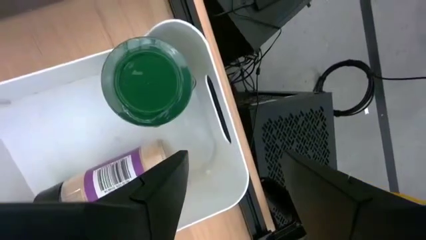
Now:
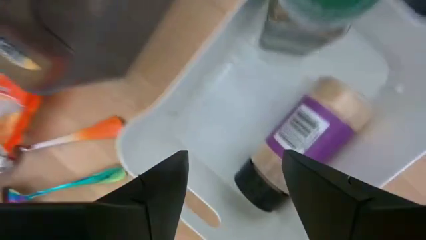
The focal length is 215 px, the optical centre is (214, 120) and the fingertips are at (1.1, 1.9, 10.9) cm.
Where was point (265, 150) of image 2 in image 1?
[79, 181]
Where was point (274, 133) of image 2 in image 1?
[96, 169]
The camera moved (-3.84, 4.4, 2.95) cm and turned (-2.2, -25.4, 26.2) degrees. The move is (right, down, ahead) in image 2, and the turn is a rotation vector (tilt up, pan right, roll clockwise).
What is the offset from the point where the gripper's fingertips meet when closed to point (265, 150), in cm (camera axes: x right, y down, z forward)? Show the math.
In image 1: (79, 181)
Lens distortion: small
Corrected for the turn = (79, 181) rotated by (2.2, 25.4, -26.2) degrees = (218, 192)
Shift in x = 218 − 265 = -47 px
Pixels from centre = 218 − 214 = 4 px
Depth = (focal length × move right − pixels from centre × move ahead) ÷ shift = (215 × (-3.84) − 4 × 2.95) ÷ (-47) = (-825.6 − 11.8) ÷ (-47) = -837.4 ÷ (-47) = 17.8 cm
Right of the camera = (x − centre x) × depth ÷ focal length = (265 − 214) × 17.8 ÷ 215 = 4.2 cm
Down from the camera = (y − centre y) × depth ÷ focal length = (150 − 120) × 17.8 ÷ 215 = 2.5 cm
Offset = (right, down, depth) − fingertips = (4.2, 2.5, 17.8) − (1.1, 1.9, 10.9) = (3.1, 0.6, 6.9) cm
Would closing now pinch that exact spot? no
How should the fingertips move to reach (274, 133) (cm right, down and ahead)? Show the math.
In image 1: (96, 169)
Lens distortion: small
Corrected for the turn = (96, 169) rotated by (2.2, 25.4, -26.2) degrees = (226, 178)
Shift in x = 226 − 274 = -48 px
Pixels from centre = 226 − 214 = 12 px
Depth = (focal length × move right − pixels from centre × move ahead) ÷ shift = (215 × (-3.84) − 12 × 2.95) ÷ (-48) = (-825.6 − 35.4) ÷ (-48) = -861 ÷ (-48) = 17.9 cm
Right of the camera = (x − centre x) × depth ÷ focal length = (274 − 214) × 17.9 ÷ 215 = 5.0 cm
Down from the camera = (y − centre y) × depth ÷ focal length = (133 − 120) × 17.9 ÷ 215 = 1.1 cm
Offset = (right, down, depth) − fingertips = (5.0, 1.1, 17.9) − (1.1, 1.9, 10.9) = (3.9, -0.8, 7.0) cm
Would closing now pinch that exact spot? no
